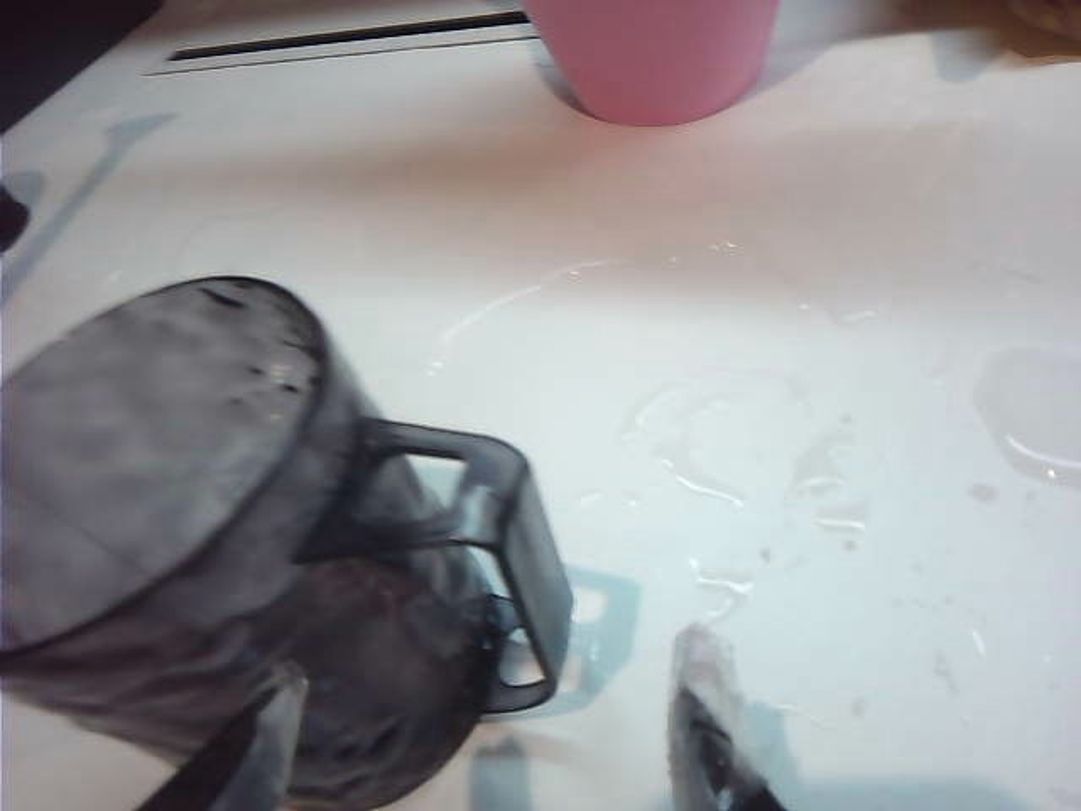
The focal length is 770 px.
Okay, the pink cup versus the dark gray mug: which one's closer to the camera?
The dark gray mug.

